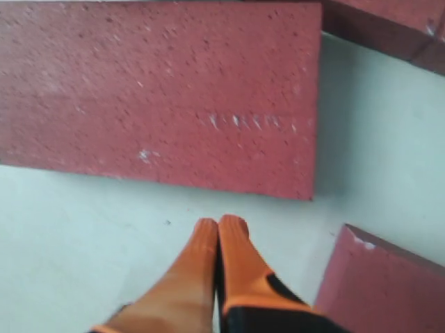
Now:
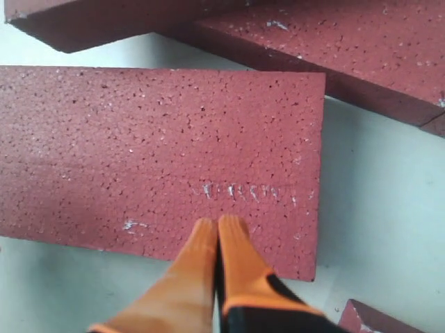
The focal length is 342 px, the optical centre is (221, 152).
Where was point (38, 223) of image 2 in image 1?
[57, 152]
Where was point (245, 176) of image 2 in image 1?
[248, 106]
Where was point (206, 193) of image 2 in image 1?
[213, 124]
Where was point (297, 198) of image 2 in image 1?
[297, 126]
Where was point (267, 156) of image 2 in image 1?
[268, 86]
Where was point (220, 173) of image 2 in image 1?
[225, 104]
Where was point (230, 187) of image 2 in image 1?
[235, 117]
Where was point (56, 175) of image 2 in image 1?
[71, 109]
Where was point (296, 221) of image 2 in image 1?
[294, 145]
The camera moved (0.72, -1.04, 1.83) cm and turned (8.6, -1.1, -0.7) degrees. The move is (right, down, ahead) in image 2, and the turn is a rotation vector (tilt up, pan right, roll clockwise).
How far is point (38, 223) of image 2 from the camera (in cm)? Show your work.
Match in image 1: (57, 152)
Lens distortion: small
Without the rotation = (57, 152) rotated by (-8.6, 1.1, 0.7) degrees = (63, 202)
Shift in x = 63 - 38 = 25 px
Pixels from centre = 63 - 221 = -158 px
Depth = (focal length · move right - pixels from centre · move ahead) / shift = (342 · 0.72 - (-158) · 1.83) / 25 = (246.24 - (-289.14)) / 25 = 535.38 / 25 = 21.4 cm
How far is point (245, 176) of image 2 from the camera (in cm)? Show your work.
Match in image 1: (248, 106)
Lens distortion: small
Without the rotation = (248, 106) rotated by (-8.6, 1.1, 0.7) degrees = (255, 158)
Shift in y = 158 - 176 = -18 px
Pixels from centre = 158 - 152 = 6 px
Depth = (focal length · move down - pixels from centre · move ahead) / shift = (342 · (-1.04) - 6 · 1.83) / (-18) = (-355.68 - 10.98) / (-18) = -366.66 / (-18) = 20.4 cm
